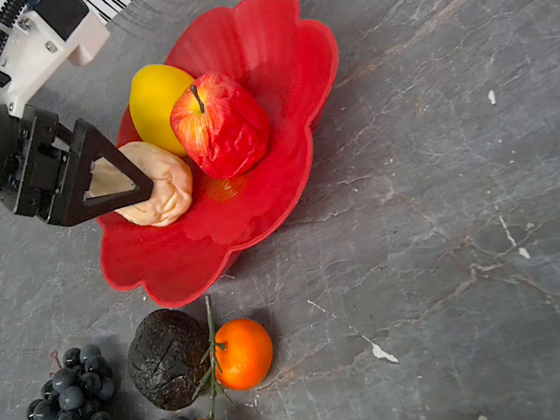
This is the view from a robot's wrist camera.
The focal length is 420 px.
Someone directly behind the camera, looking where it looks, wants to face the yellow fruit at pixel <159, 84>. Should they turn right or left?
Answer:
Left
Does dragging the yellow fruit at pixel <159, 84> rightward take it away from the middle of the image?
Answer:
No
